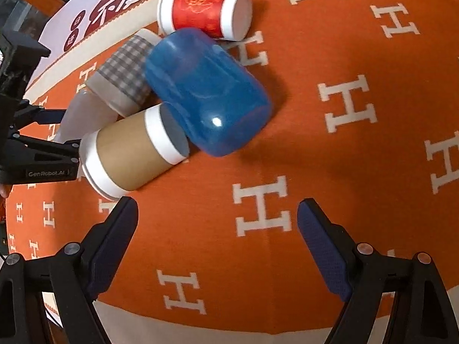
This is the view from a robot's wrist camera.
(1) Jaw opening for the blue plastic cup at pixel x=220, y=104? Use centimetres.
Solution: 6.6 centimetres
